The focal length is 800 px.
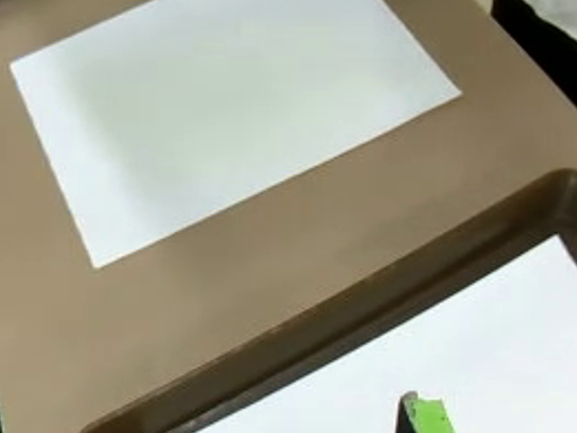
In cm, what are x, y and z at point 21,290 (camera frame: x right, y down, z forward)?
(-18.3, 5.2, 52.6)

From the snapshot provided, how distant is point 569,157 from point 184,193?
27.8 centimetres

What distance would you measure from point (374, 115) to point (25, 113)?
26.9 cm

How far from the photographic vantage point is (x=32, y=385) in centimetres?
49.5

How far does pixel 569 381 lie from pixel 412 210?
0.512ft

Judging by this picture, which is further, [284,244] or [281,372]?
[284,244]

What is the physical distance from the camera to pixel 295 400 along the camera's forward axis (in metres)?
0.478

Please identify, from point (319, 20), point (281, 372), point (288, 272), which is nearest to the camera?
point (281, 372)

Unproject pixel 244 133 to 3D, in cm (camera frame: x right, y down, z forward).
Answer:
(-3.2, -6.0, 57.6)

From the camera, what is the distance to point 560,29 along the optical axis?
78.5 cm

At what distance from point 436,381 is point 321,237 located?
124 mm

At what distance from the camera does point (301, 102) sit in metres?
0.587

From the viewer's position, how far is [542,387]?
0.471m

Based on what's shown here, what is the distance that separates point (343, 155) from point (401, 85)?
0.250 ft

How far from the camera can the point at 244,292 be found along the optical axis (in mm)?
518

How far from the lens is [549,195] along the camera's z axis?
1.693 feet

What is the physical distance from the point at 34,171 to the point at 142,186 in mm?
86

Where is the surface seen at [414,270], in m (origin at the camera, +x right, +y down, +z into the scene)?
(0.080, 0.034, 0.499)

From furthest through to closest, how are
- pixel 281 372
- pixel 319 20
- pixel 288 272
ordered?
pixel 319 20
pixel 288 272
pixel 281 372

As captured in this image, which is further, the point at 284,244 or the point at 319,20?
the point at 319,20

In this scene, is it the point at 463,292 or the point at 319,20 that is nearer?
the point at 463,292

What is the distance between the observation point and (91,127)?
0.587m

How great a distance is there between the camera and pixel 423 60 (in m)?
0.600
